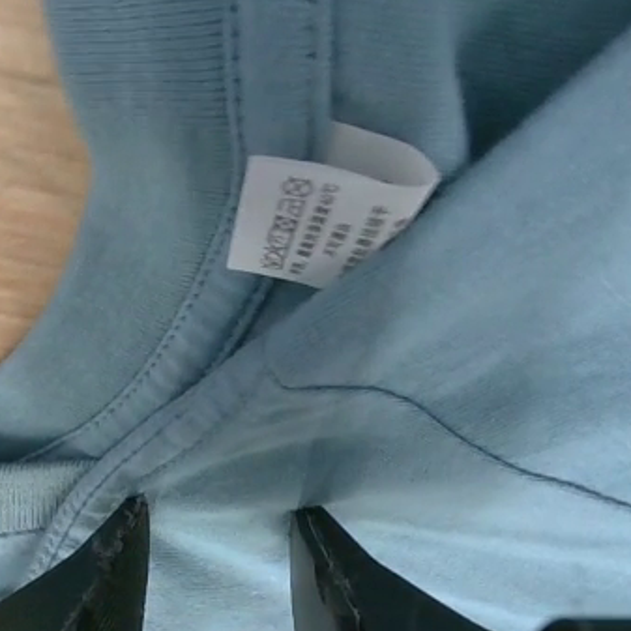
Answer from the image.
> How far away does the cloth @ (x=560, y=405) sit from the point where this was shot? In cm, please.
12.4 centimetres from the camera.
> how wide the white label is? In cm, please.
2.3 centimetres or so.
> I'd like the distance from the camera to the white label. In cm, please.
Its depth is about 10.1 centimetres.
